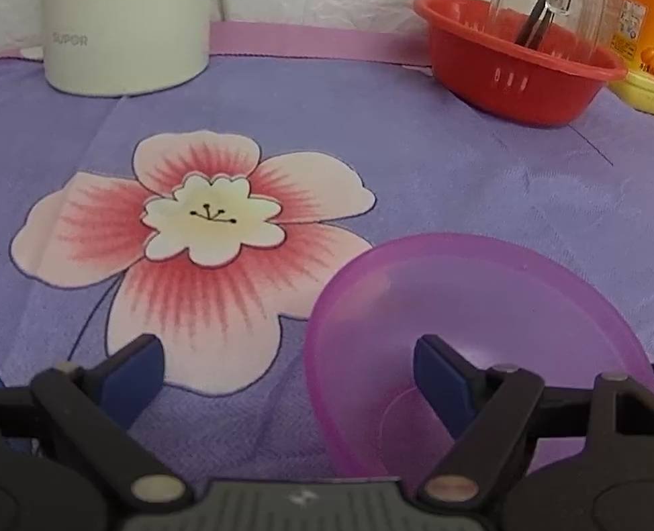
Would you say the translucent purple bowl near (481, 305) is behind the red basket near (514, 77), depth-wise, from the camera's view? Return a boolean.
False
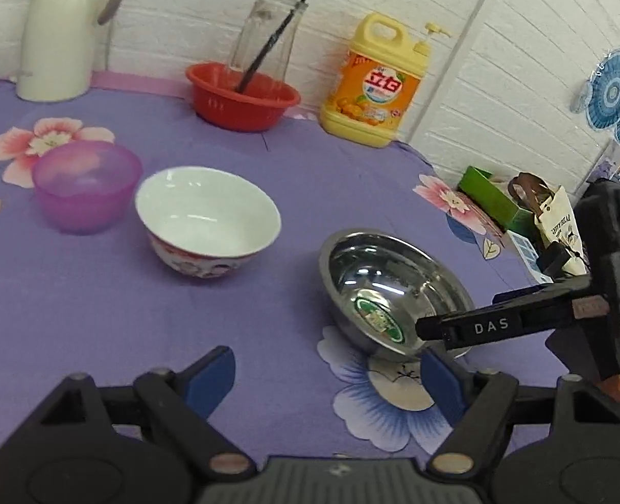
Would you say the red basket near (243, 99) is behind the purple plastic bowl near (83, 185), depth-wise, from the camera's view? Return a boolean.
True
